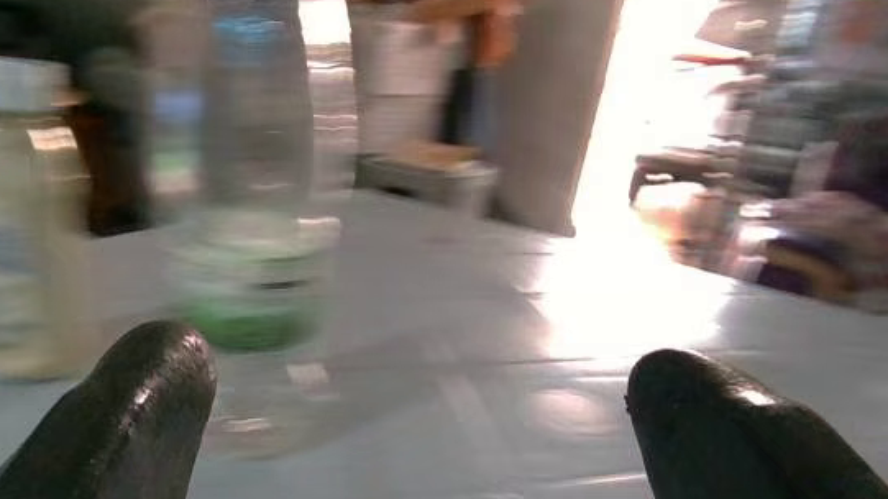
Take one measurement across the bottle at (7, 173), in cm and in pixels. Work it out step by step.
Real size: about 13.2 cm
Opposite edges: (6, 57), (10, 376)
Size in the image = sqrt((10 - 6)^2 + (376 - 57)^2) = 319 px
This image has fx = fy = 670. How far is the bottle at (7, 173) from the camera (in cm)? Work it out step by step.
Distance from the camera = focal length * real size / size in the image = 670 * 13.2 / 319 = 27.7 cm
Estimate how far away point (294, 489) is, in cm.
24.2
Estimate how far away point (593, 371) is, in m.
0.372
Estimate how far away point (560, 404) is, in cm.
32.8
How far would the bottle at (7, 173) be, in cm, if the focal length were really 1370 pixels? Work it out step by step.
Distance from the camera = focal length * real size / size in the image = 1370 * 13.2 / 319 = 56.7 cm
